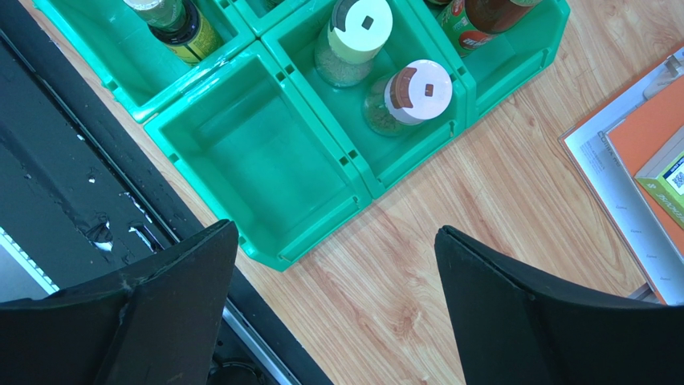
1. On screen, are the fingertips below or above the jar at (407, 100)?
below
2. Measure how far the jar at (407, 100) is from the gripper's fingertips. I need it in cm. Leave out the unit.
16.0
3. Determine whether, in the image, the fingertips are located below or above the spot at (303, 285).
above
